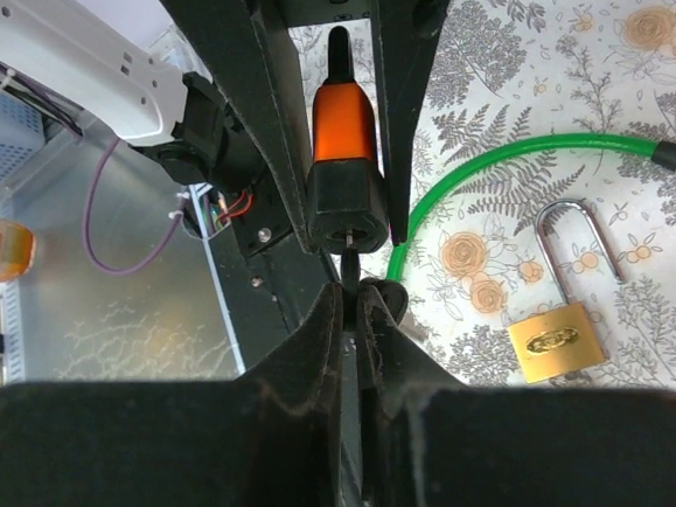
- Using pixel coordinates with the origin at the top-left corner, does the brass padlock have a smaller x value than the orange-and-black lock cylinder @ (348,203)?
- No
- Which direction, left or right in the image, do you nudge the orange-and-black lock cylinder @ (348,203) to move it farther from the brass padlock?
- Left
